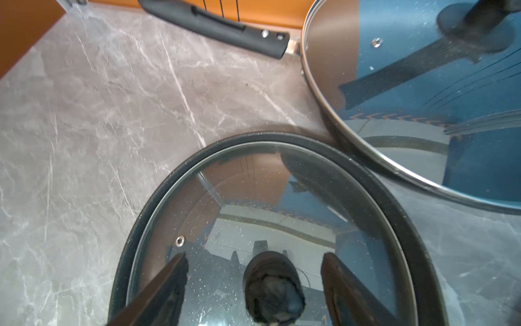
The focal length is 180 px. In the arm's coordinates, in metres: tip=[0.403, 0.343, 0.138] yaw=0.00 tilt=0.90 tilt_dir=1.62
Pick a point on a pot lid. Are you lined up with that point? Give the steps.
Pot lid: pixel (263, 196)
Going straight down, the gripper lands at: (259, 260)
Error right in the image: about 0.001 m
Error up in the image: about 0.062 m
Image right, in the arm's axes = (cos(yaw), sin(yaw)) = (cos(0.00), sin(0.00)) = (1.000, 0.000)
Image up, in the arm's axes = (-sin(yaw), cos(yaw)) = (0.000, 1.000)
Move = error right * image right + error up * image up = 0.001 * (1.000, 0.000) + 0.062 * (0.000, 1.000) = (0.001, 0.062) m
Target = tip + move = (0.403, 0.343) + (0.001, 0.062) = (0.404, 0.405) m
Distance to move = sqrt(0.001^2 + 0.062^2) = 0.062 m
Lined up (within 0.02 m)? 0.062 >= 0.02, so no
